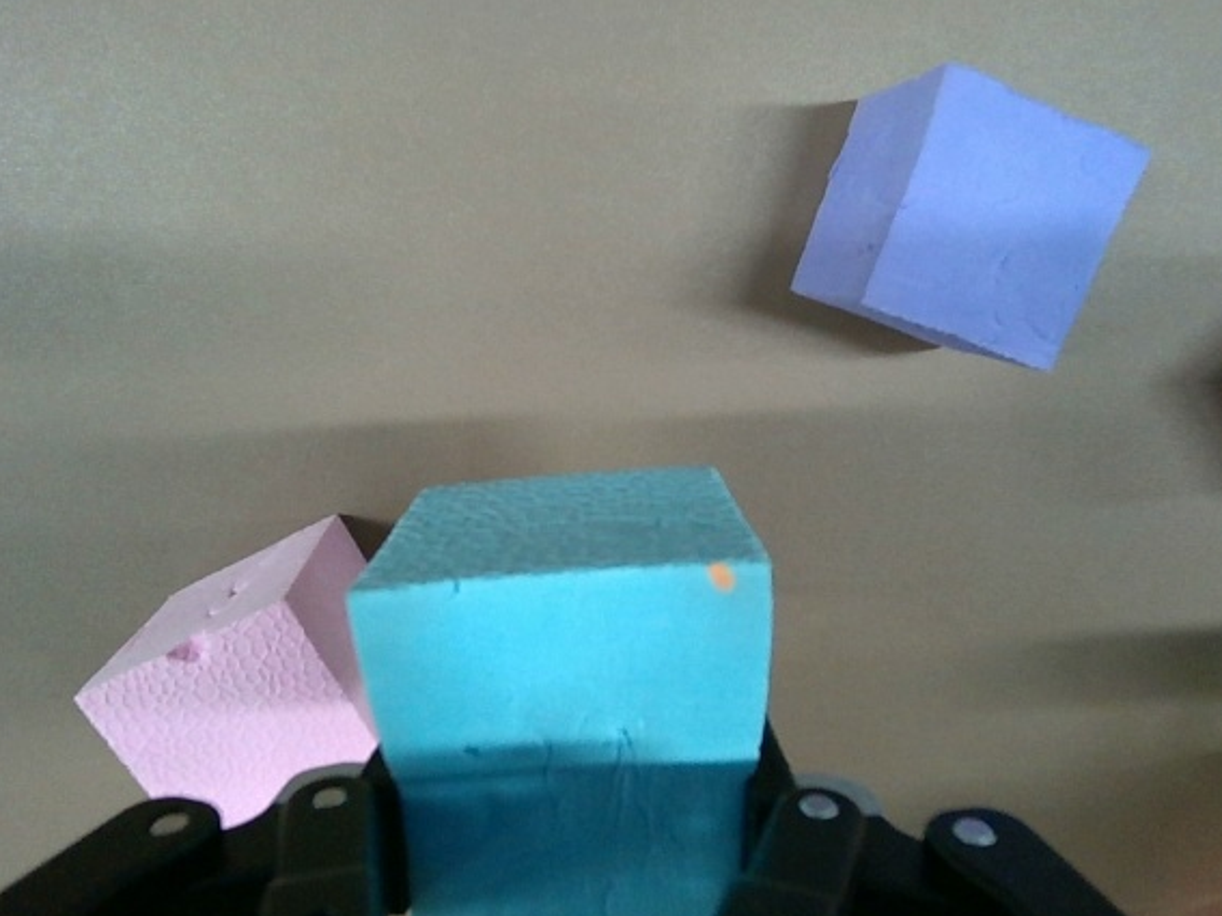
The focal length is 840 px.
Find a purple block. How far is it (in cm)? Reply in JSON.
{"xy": [970, 214], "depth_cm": 21.0}
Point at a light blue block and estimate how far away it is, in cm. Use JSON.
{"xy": [561, 623], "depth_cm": 11.5}
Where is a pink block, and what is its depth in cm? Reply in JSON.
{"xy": [238, 679], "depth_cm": 21.5}
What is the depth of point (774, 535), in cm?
29.0
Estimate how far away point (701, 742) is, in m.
0.120
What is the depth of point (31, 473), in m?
0.256
